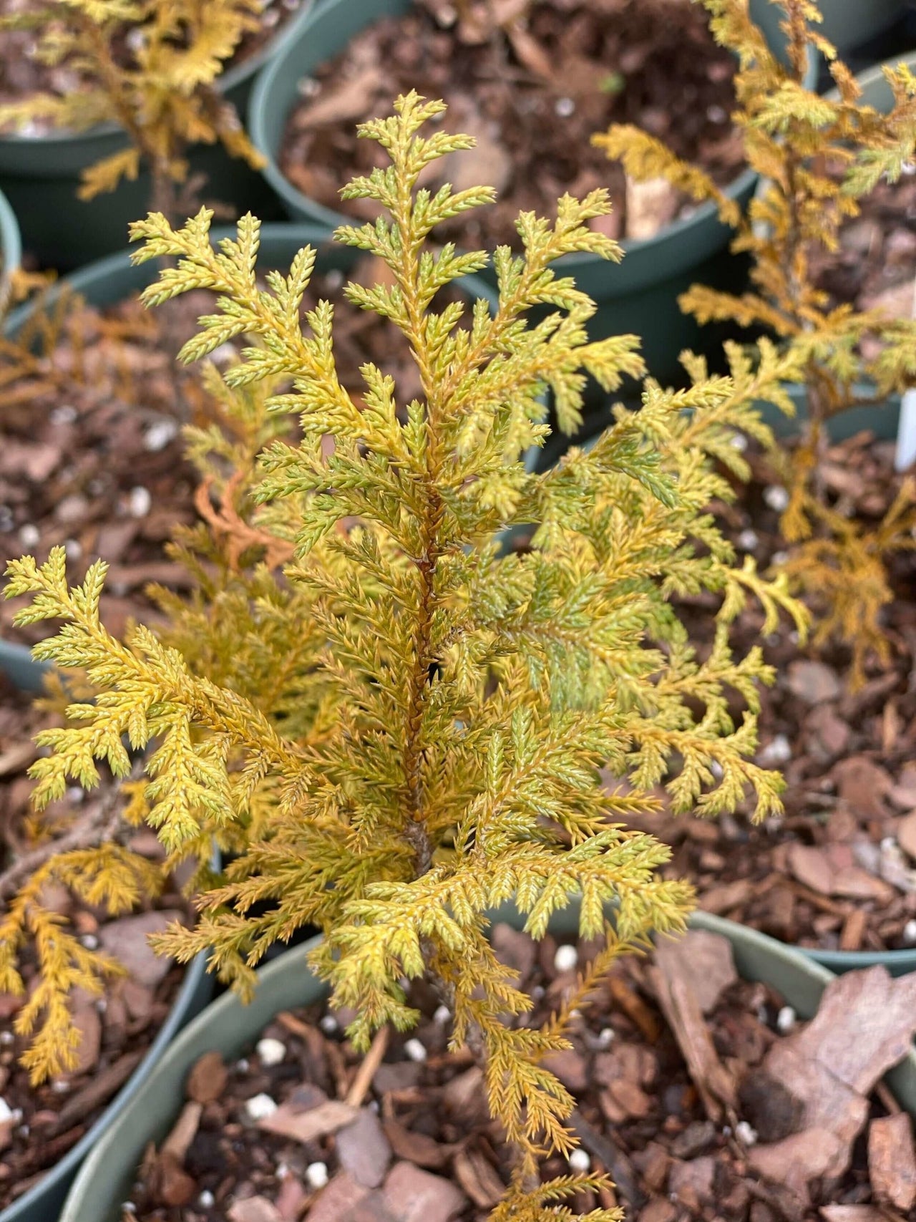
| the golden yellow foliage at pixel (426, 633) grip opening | 11 cm |
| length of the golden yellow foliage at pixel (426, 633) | 17 cm |
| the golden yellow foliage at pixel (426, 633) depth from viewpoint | 26 cm |
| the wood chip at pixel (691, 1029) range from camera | 34 cm |
